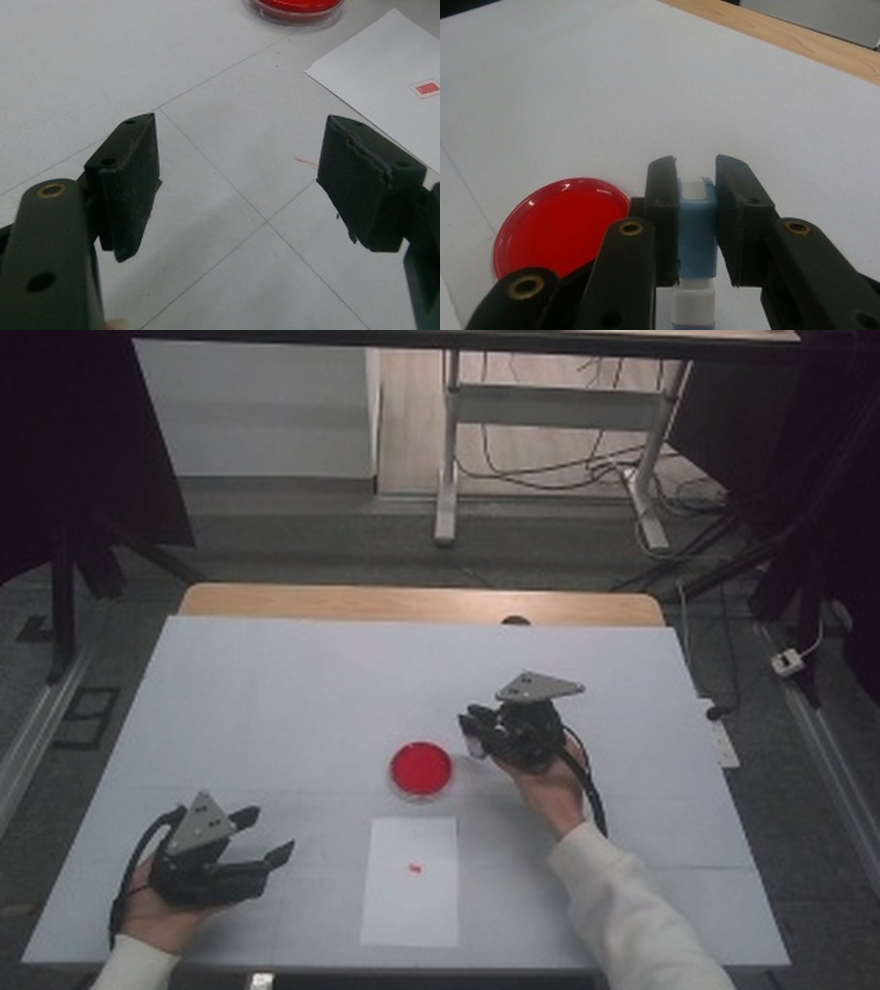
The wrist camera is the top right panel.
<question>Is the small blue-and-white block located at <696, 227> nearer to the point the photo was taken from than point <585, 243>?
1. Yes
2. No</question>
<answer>1.</answer>
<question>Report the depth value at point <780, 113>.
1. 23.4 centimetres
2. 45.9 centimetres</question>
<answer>1.</answer>
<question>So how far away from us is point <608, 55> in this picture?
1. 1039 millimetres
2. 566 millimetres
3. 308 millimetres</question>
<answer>3.</answer>
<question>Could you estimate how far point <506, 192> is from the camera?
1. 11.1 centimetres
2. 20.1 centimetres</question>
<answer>2.</answer>
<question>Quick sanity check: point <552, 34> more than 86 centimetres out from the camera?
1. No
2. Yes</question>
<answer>1.</answer>
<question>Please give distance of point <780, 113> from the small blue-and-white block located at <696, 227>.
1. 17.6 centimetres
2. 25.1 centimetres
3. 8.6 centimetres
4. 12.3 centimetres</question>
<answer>1.</answer>
